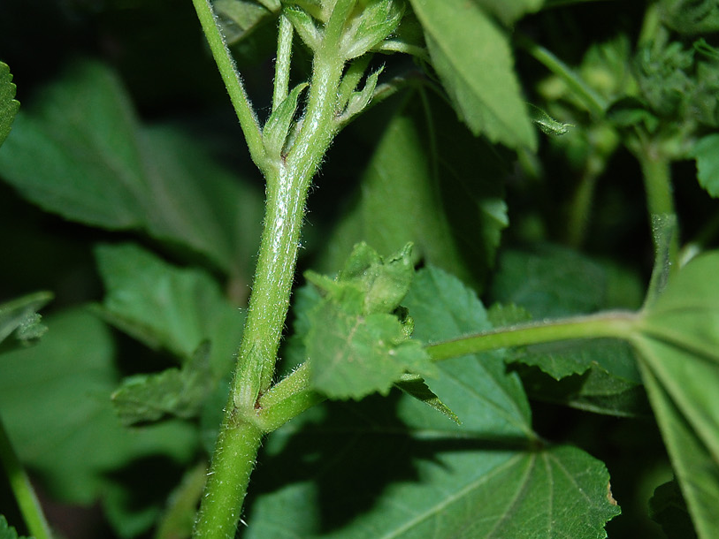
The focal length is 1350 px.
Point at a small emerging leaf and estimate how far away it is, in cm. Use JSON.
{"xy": [363, 328], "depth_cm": 24.3}
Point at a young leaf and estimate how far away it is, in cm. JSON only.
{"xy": [410, 528], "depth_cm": 31.5}
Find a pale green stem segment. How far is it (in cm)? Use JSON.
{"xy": [240, 396], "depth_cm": 26.7}
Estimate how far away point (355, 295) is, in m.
0.249
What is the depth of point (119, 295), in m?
0.398
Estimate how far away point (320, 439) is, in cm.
32.6
